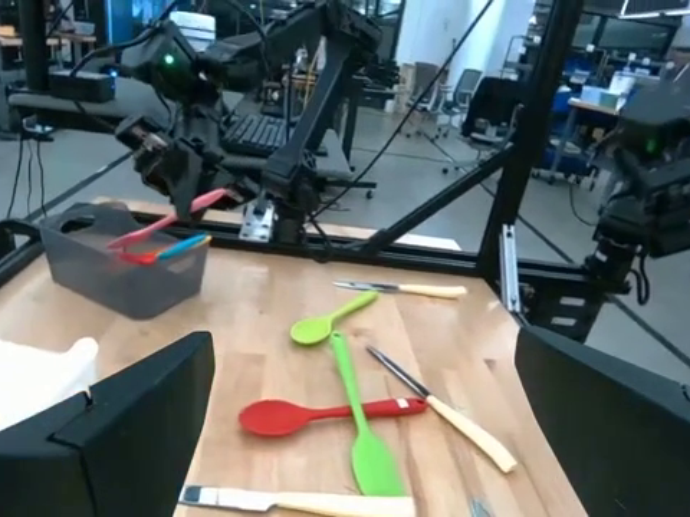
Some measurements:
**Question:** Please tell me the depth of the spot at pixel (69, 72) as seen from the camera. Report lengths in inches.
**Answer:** 39.3 in, roughly.

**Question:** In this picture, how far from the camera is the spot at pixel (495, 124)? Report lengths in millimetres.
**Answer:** The depth is 4814 mm.

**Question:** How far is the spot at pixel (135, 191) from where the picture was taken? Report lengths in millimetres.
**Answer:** 3183 mm or so.

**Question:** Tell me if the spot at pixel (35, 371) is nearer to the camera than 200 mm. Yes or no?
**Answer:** No.

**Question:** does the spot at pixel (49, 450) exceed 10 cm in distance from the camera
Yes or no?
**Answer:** No.

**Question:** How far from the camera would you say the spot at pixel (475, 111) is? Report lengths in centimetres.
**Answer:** Somewhere near 486.1 cm.

